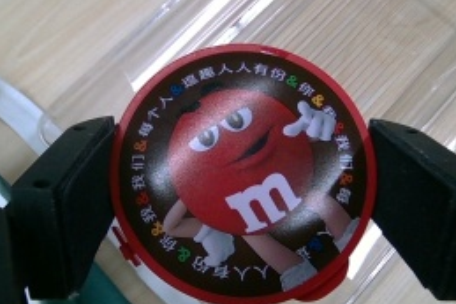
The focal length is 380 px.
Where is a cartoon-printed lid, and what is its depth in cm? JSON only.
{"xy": [243, 159], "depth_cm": 8.0}
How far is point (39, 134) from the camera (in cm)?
25.7
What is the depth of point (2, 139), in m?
0.258
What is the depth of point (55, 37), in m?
0.275
